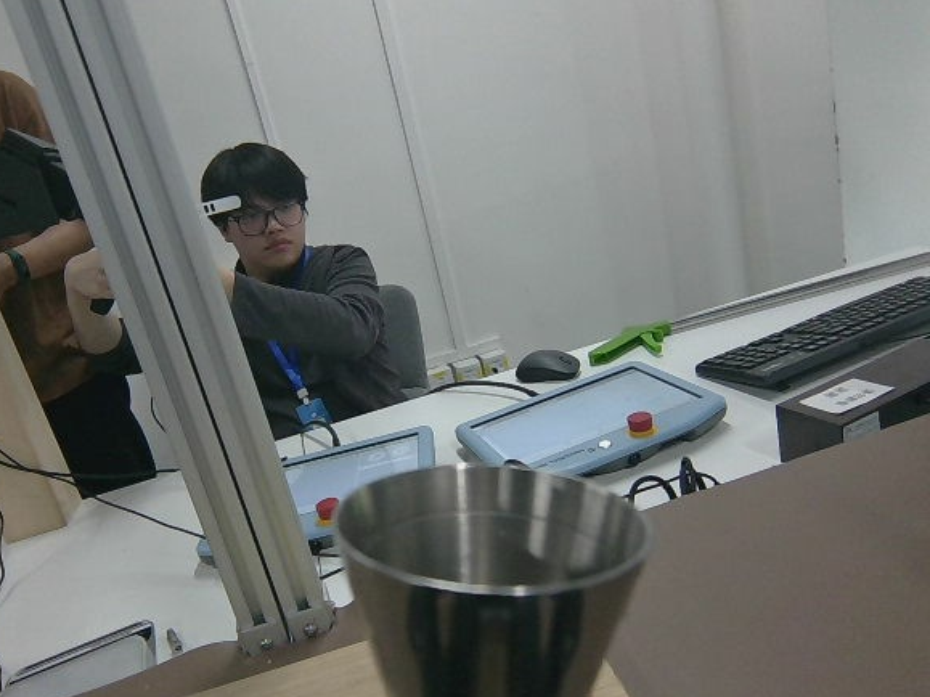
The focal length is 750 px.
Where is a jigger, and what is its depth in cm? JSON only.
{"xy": [492, 574], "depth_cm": 18.3}
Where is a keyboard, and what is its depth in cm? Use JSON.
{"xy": [775, 360], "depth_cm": 99.1}
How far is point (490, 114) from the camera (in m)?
2.357
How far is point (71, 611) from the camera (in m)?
0.878
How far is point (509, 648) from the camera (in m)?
0.142
